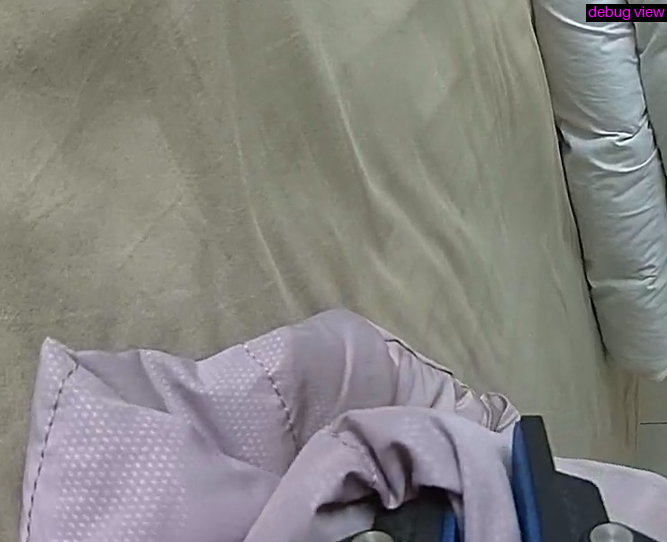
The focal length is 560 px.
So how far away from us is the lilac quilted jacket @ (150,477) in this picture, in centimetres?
9.1 centimetres.
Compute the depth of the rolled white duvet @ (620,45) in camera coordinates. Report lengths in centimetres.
55.9 centimetres.
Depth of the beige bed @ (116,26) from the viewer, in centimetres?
11.3 centimetres.
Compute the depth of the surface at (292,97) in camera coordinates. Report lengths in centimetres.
17.7 centimetres.
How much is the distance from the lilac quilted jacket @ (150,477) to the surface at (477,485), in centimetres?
5.8 centimetres.
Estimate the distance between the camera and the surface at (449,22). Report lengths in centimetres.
31.2 centimetres.
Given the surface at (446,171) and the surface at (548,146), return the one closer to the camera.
The surface at (446,171).
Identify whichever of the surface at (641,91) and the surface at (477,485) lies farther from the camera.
The surface at (641,91).
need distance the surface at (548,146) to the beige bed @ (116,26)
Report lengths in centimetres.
50.8 centimetres.
